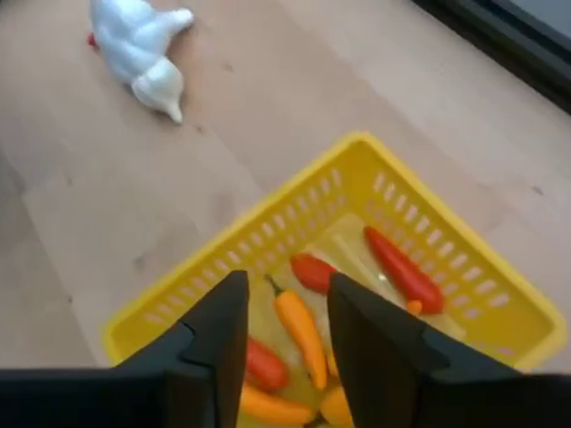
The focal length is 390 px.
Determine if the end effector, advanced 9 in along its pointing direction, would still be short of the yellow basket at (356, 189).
no
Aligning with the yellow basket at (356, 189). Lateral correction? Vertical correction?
Move 1.6 in right and 0.0 in up.
